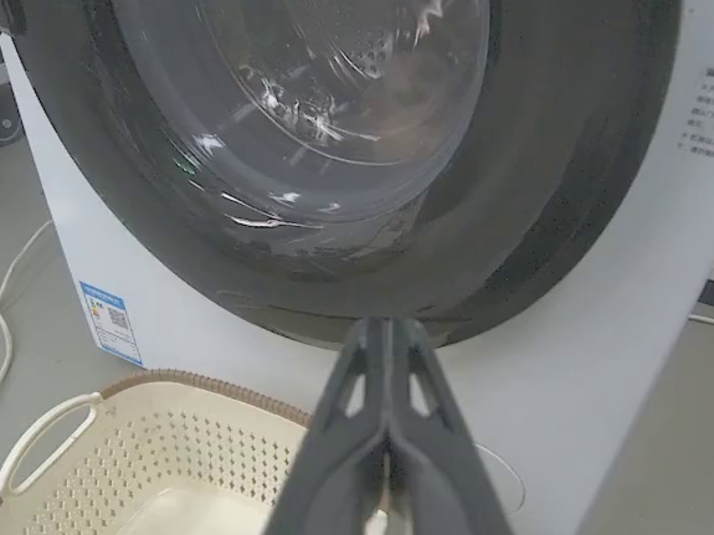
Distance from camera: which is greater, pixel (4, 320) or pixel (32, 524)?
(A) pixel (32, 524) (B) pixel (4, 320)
B
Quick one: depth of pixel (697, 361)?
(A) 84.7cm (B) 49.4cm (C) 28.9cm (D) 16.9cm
A
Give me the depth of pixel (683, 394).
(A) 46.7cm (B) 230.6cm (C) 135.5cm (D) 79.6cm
D
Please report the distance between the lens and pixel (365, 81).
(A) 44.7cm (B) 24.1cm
A
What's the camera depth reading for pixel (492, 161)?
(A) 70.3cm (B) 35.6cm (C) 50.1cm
B
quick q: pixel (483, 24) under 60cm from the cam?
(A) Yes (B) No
A
